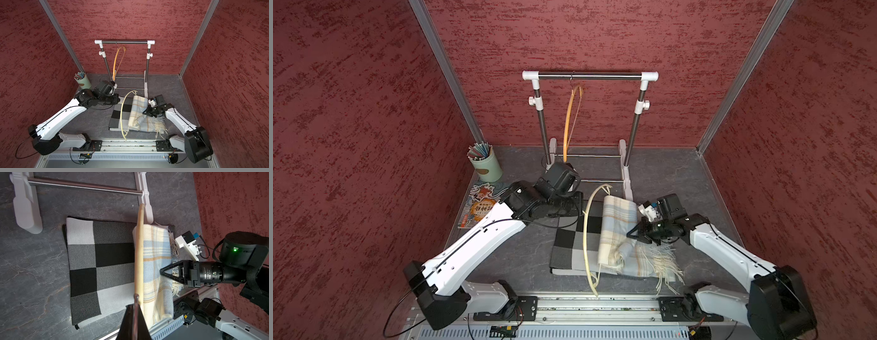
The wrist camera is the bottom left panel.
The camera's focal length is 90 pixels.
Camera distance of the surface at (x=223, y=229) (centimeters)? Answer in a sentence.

The surface at (x=223, y=229) sits about 54.2 cm away.

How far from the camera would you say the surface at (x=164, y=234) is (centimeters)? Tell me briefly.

31.6 cm or so.

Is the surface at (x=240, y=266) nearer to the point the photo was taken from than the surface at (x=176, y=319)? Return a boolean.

true

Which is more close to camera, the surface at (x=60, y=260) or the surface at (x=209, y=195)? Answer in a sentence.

The surface at (x=60, y=260) is closer.

